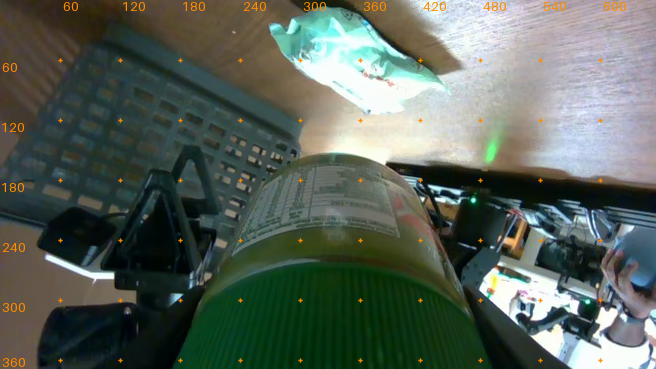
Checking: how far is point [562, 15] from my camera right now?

0.165 metres.

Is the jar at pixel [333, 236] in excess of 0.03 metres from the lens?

Yes.

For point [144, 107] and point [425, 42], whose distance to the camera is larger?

Point [144, 107].

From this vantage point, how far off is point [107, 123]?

0.437 metres.

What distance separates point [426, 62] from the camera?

0.254 metres.

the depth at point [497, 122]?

0.304 metres.

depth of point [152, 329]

0.081 metres.

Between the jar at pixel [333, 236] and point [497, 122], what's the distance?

0.287 metres.

